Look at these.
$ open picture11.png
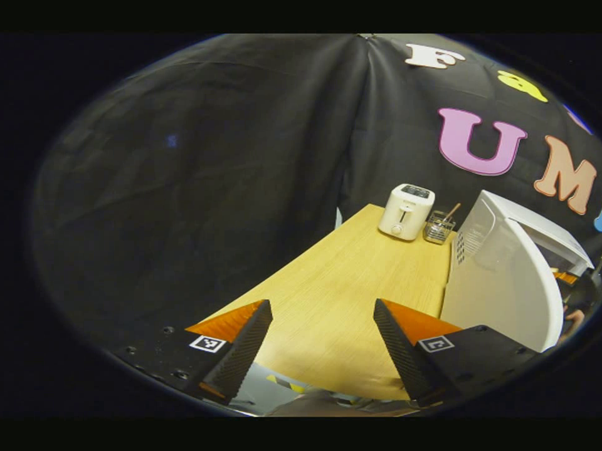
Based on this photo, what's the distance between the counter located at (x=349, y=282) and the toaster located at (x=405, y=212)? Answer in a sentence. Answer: I'd say 0.267 m.
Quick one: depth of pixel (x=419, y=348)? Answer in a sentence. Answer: The depth is 0.063 m.
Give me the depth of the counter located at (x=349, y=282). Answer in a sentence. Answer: It's 0.378 m away.
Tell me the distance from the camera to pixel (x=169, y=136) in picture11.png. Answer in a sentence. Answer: It's about 0.289 m away.
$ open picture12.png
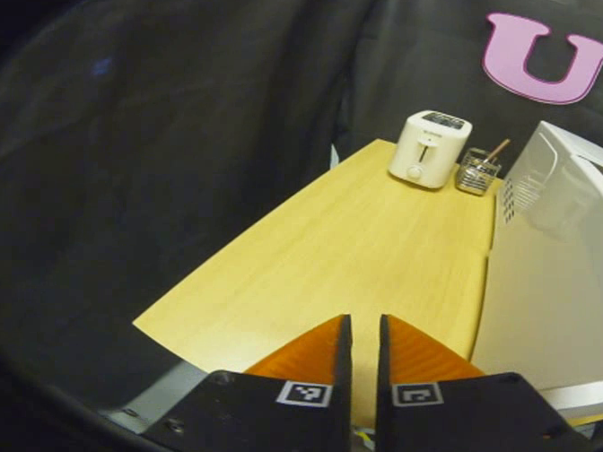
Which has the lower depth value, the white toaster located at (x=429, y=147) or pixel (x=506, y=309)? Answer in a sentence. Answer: Pixel (x=506, y=309) is closest.
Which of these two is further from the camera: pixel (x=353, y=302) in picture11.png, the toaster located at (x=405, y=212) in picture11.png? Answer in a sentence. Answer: The toaster located at (x=405, y=212) in picture11.png is more distant.
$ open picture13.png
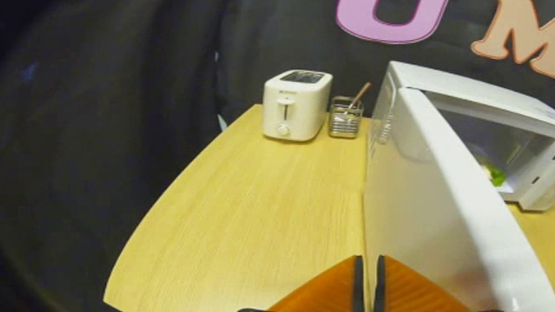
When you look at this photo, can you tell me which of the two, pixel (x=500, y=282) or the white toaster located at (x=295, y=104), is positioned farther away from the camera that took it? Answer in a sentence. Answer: It would be the white toaster located at (x=295, y=104).
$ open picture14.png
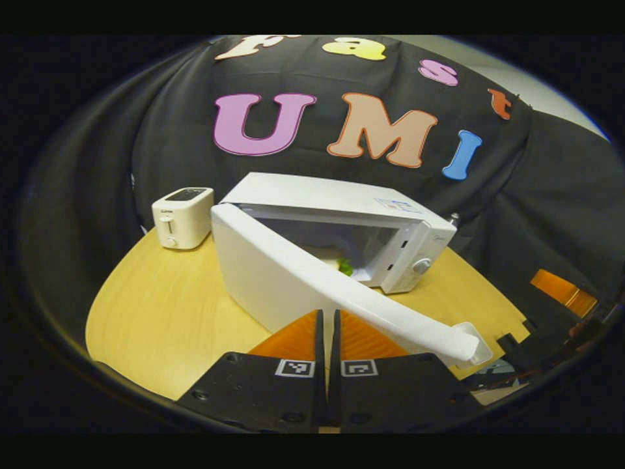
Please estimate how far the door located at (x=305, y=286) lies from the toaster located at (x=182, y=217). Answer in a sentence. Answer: I get 0.431 m.
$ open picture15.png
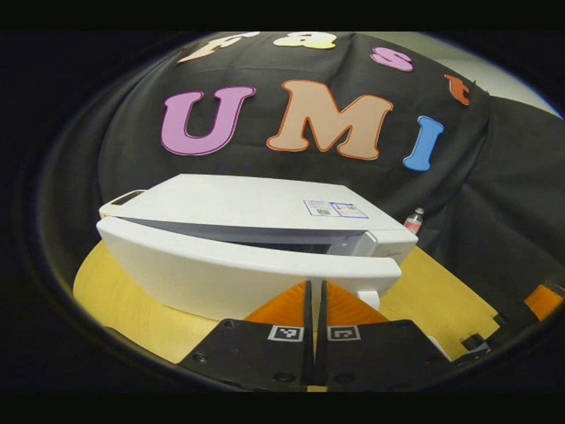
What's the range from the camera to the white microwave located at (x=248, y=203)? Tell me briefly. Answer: 0.235 m from the camera.
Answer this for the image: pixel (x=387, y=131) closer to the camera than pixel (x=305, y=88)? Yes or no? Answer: no
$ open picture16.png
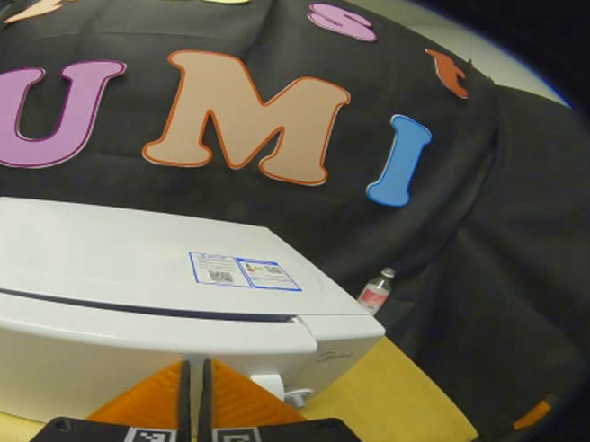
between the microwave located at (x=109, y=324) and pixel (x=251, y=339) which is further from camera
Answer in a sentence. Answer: Pixel (x=251, y=339) is more distant.
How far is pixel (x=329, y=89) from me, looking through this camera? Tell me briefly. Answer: Approximately 0.512 m.
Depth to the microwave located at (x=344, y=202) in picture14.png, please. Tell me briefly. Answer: 0.313 m or so.
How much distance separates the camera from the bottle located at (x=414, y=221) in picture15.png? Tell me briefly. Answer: Close to 0.525 m.
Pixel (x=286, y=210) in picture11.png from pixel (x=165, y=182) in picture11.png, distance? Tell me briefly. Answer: Best guess: 0.379 m.
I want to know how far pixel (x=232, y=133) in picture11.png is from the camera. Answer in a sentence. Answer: It's 0.385 m away.
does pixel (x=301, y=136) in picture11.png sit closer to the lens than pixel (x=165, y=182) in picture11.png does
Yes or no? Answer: no
